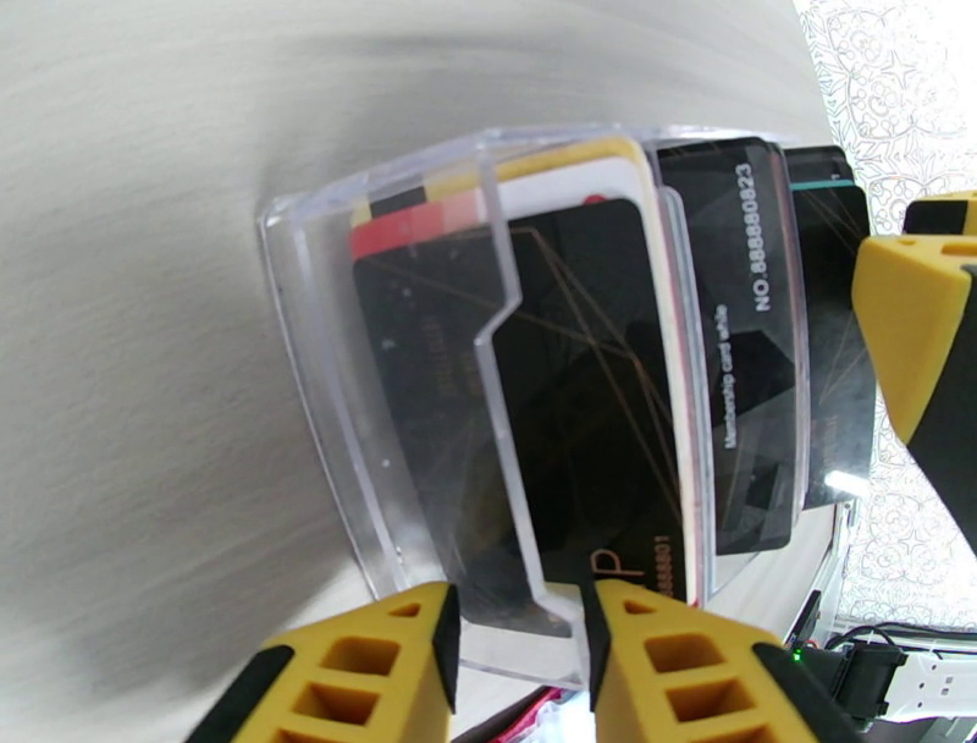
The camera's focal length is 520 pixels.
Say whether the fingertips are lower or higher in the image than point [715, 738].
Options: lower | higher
higher
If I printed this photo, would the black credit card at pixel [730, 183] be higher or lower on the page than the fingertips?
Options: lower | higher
higher
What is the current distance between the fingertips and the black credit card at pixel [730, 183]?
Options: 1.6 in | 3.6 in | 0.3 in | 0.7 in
3.6 in
